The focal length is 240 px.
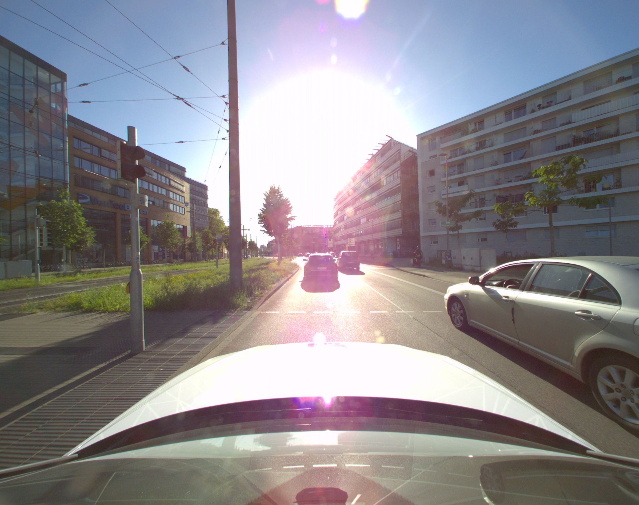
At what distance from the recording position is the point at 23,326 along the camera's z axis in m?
5.27

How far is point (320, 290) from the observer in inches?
381

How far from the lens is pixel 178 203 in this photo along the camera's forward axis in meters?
66.6

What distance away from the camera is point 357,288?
10.1 m

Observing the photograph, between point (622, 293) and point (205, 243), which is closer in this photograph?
point (622, 293)

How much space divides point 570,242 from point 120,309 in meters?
41.9

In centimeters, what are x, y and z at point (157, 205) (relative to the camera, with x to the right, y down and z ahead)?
(-4006, -1085, 5740)

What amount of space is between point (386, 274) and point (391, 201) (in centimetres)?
3615

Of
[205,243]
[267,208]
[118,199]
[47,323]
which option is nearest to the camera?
[47,323]

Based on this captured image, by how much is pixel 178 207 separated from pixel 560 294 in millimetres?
78748

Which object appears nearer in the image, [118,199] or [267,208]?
[267,208]

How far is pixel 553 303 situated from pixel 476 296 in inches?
55.7

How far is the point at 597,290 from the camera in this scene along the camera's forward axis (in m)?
2.43

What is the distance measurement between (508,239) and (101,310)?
41873 millimetres

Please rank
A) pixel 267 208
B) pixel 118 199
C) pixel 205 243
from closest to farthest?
pixel 267 208, pixel 205 243, pixel 118 199

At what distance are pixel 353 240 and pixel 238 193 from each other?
191ft

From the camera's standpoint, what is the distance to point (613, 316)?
212 cm

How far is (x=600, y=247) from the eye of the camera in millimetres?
27174

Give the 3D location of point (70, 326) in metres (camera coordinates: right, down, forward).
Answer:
(-5.53, 1.62, 5.22)

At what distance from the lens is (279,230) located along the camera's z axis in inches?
705

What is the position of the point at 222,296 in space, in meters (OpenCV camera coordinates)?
(-3.05, 1.34, 7.21)

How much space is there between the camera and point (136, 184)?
3663 mm
